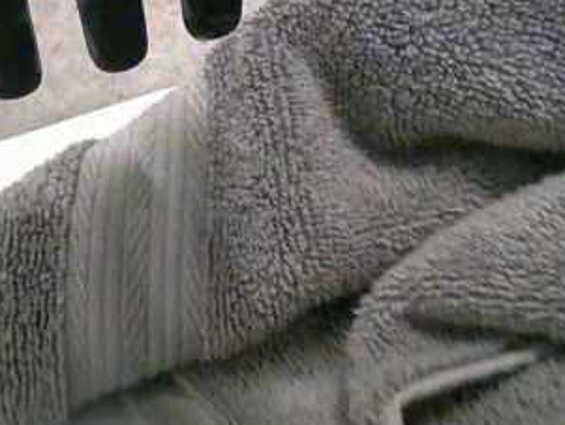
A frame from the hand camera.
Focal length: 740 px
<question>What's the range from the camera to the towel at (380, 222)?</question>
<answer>About 7.8 in</answer>
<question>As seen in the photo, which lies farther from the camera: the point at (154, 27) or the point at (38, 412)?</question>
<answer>The point at (154, 27)</answer>
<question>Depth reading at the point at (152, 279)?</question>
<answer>About 7.7 in</answer>
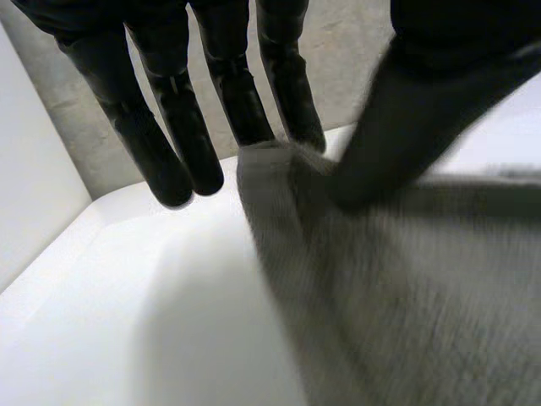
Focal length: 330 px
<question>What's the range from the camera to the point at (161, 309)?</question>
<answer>About 8.1 in</answer>
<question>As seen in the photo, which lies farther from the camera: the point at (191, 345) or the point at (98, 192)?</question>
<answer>The point at (98, 192)</answer>
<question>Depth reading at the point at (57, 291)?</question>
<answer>About 10.4 in</answer>
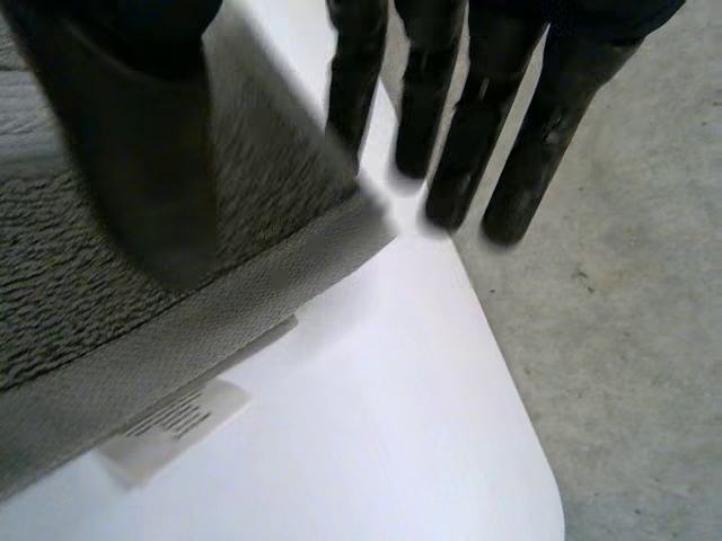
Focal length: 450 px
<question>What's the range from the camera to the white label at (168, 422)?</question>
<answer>About 6.0 in</answer>
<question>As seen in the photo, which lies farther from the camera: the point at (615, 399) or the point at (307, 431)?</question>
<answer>The point at (615, 399)</answer>
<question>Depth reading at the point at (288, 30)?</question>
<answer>About 13.8 in</answer>
